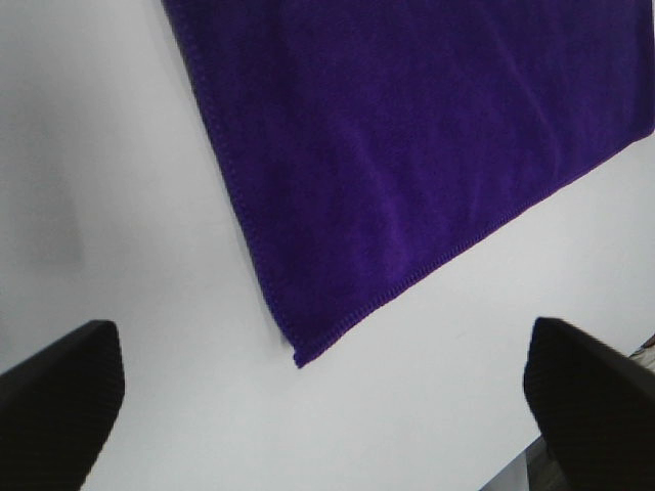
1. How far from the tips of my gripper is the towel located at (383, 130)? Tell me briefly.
It's 0.118 m.
